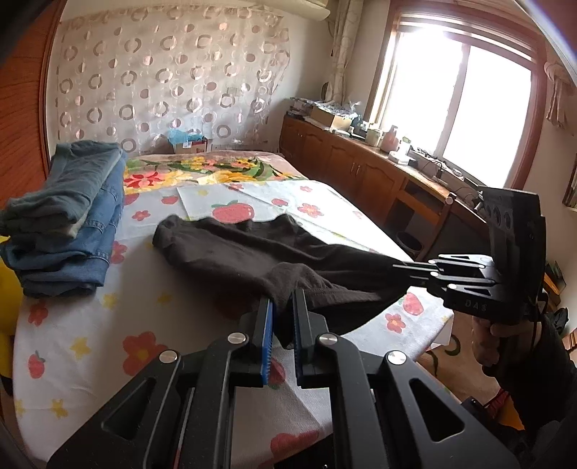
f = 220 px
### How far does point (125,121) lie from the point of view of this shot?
~51.5 inches.

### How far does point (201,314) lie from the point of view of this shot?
~8.6 inches.

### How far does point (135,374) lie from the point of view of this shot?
~5.8 inches.

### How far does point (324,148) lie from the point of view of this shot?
~66.9 inches.

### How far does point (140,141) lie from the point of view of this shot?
~59.0 inches.

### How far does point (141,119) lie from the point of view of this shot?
~54.5 inches.

